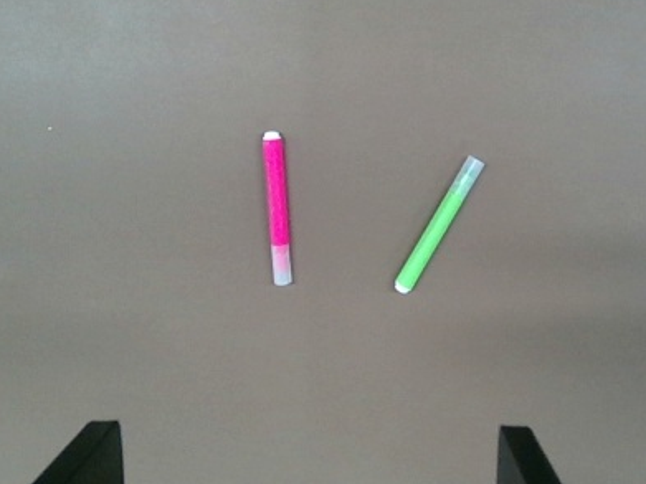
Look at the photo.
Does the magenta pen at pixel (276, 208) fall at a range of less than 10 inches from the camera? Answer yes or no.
no
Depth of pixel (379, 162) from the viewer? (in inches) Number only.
21.5
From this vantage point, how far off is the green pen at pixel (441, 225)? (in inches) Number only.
21.4
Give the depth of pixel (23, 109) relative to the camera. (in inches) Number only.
21.9
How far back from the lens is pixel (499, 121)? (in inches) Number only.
20.9
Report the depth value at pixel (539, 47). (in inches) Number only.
20.3
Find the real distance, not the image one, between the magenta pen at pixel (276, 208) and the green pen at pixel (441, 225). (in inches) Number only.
5.6
